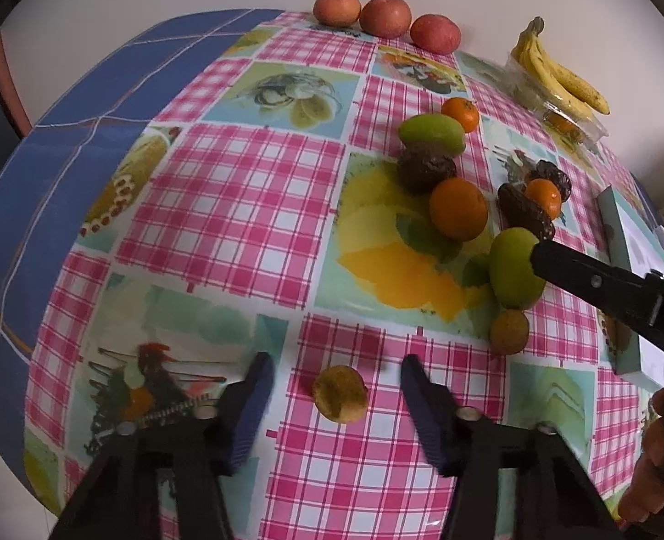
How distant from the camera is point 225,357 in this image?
12.2 centimetres

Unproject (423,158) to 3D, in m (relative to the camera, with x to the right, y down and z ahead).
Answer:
(0.055, -0.068, 0.156)

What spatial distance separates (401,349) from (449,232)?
0.072 metres

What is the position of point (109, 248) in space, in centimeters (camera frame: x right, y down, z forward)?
(-13.7, -1.5, 13.5)

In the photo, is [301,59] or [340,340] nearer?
[340,340]

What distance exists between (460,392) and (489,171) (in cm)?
18.2

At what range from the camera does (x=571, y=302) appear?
0.165 metres

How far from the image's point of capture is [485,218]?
0.147 metres

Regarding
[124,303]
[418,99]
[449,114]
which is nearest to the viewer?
[124,303]

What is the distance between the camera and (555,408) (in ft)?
0.419

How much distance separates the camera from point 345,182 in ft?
0.568

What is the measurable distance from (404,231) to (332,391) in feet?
0.337

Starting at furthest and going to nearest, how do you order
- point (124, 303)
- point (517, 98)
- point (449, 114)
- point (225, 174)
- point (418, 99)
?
point (517, 98)
point (418, 99)
point (449, 114)
point (225, 174)
point (124, 303)

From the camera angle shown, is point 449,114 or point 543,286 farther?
point 449,114

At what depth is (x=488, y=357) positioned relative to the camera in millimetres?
138

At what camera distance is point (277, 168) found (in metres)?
0.171

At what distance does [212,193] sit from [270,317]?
86 mm

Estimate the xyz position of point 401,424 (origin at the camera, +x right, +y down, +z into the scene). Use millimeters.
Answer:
(34, 75, 119)

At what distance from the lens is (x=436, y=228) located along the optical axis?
16.8cm

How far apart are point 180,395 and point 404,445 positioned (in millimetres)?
111

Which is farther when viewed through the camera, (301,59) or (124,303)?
(301,59)

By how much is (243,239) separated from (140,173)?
10.4cm

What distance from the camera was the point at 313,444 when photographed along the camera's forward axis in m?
0.111
